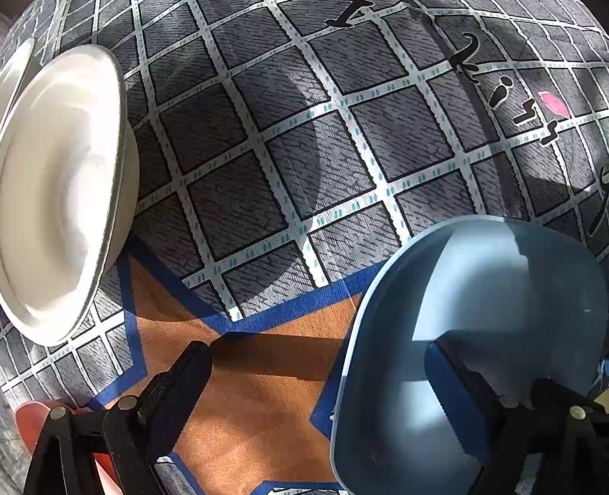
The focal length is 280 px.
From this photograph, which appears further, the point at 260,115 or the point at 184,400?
the point at 260,115

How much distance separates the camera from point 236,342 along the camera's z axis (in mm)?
115

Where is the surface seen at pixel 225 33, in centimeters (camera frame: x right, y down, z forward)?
(-4.3, -11.5, 11.4)

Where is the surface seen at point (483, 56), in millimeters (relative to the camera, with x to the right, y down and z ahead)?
(98, -111, 106)

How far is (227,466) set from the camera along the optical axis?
0.115 m

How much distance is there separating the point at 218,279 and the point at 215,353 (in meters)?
0.034

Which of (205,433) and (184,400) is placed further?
(205,433)

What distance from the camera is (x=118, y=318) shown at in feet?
0.389

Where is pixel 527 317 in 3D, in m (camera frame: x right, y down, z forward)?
(0.103, 0.030, 0.096)

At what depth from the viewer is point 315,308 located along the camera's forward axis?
0.113 m

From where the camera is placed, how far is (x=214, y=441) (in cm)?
11.5

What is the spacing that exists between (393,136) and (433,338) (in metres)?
0.088

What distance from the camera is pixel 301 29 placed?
11.2 cm

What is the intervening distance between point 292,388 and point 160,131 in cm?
13.6

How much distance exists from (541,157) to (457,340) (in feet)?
0.361

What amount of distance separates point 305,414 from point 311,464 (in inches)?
1.33

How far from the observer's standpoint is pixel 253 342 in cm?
11.4

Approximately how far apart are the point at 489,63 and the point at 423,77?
0.051 meters

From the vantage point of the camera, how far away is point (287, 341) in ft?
0.372

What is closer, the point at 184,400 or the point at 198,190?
the point at 184,400

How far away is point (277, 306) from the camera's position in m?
0.114
